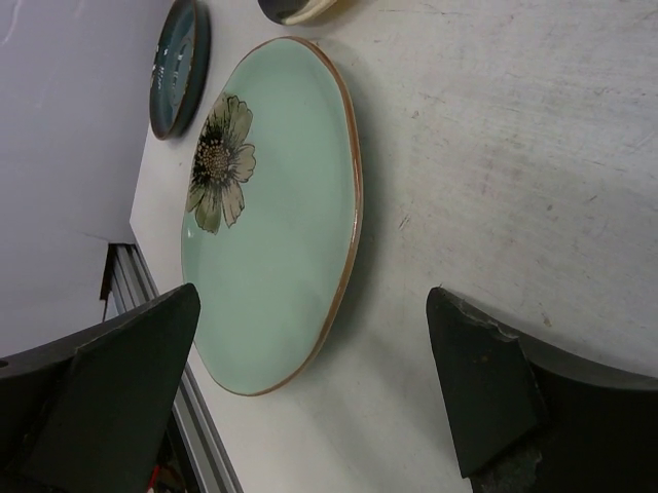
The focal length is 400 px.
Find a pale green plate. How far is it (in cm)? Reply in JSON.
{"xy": [272, 221], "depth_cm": 24.4}
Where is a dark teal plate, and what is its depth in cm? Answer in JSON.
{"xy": [183, 45], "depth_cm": 40.3}
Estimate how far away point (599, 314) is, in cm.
10.9
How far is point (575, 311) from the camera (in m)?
0.11
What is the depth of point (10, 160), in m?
0.49
